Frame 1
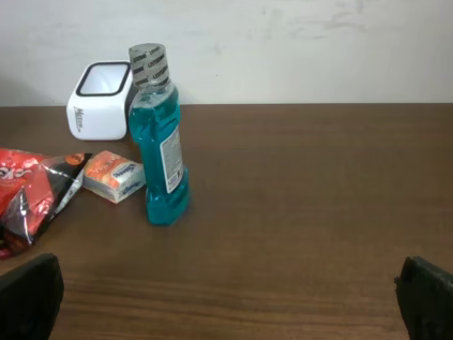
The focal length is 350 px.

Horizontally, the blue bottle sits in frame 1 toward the left.
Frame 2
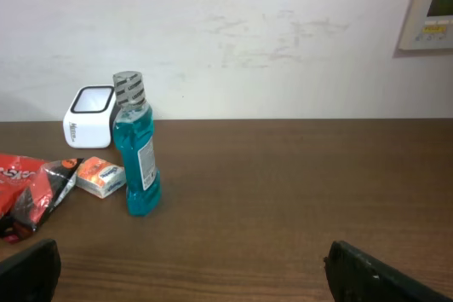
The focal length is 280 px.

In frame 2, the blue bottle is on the left.
